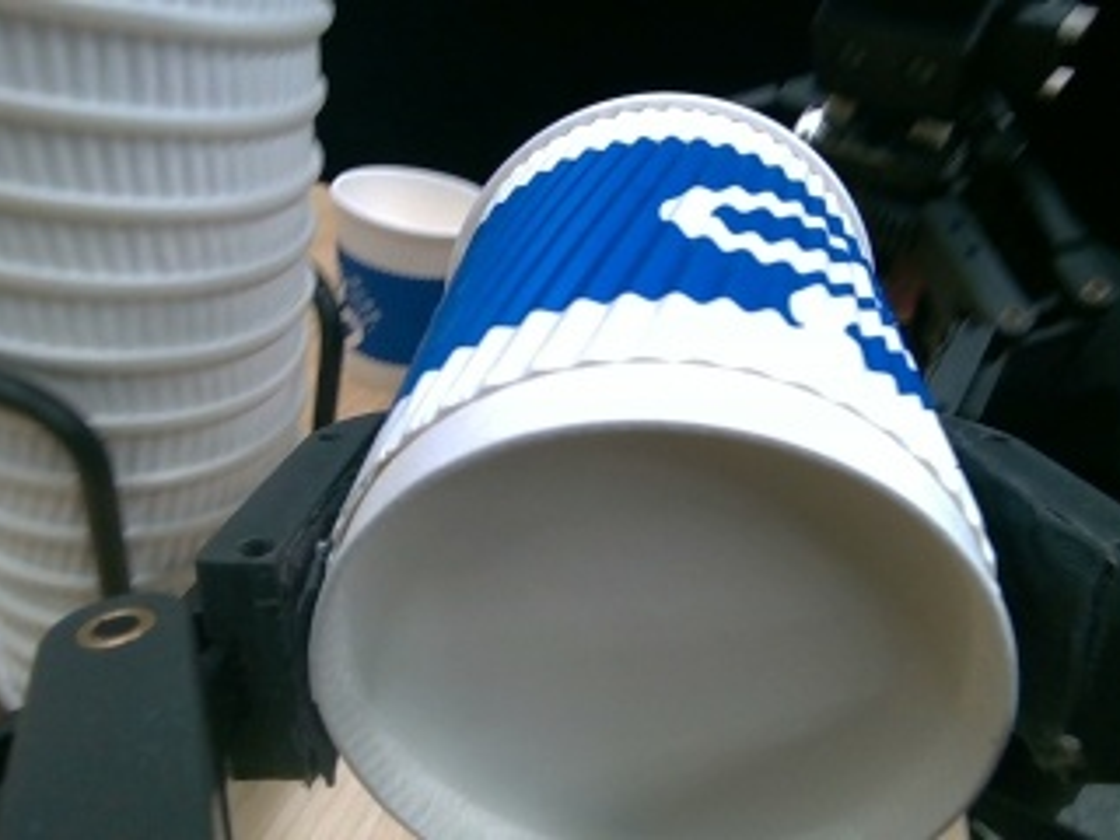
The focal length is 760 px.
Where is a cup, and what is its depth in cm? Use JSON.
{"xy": [666, 638], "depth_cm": 6.9}
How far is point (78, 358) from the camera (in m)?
0.134
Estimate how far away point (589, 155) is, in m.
0.092
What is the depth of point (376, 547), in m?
0.064
